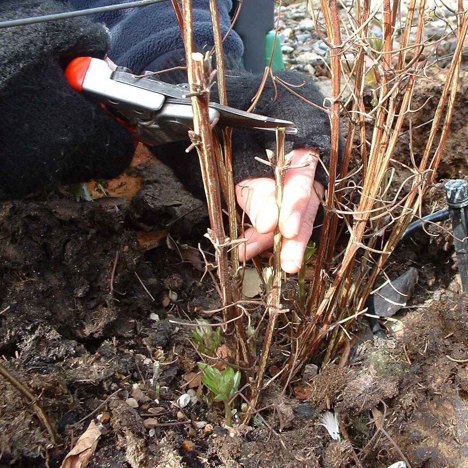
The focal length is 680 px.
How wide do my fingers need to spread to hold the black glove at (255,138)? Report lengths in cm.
roughly 8.2 centimeters
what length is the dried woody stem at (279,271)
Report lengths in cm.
About 17.7 centimeters.
